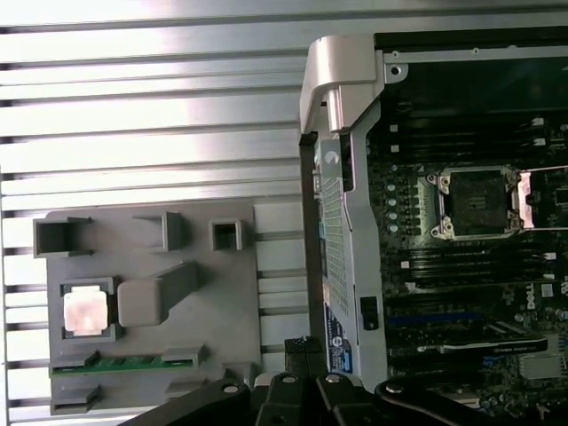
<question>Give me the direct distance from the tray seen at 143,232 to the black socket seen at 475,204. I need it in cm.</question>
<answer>34.5</answer>
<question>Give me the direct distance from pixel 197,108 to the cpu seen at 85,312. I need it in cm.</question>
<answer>23.9</answer>
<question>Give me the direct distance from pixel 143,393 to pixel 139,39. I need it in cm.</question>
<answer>37.7</answer>
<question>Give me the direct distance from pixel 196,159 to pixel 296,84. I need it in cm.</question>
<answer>13.5</answer>
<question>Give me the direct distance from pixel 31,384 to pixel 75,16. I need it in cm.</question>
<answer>39.8</answer>
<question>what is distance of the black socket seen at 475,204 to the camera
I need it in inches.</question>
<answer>14.1</answer>
